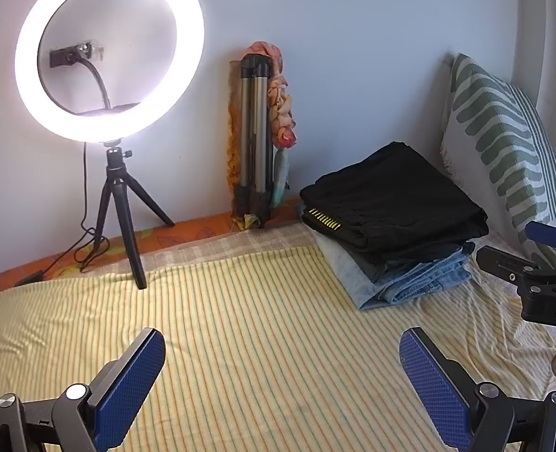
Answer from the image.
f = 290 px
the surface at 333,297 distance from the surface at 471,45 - 86.5 cm
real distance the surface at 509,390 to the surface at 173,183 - 62.6 cm
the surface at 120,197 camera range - 37.2 cm
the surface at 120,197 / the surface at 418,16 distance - 73.9 cm
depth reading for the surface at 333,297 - 38.4 cm
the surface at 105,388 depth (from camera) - 6.4 cm
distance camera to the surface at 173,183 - 49.4 cm
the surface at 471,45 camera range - 59.6 cm
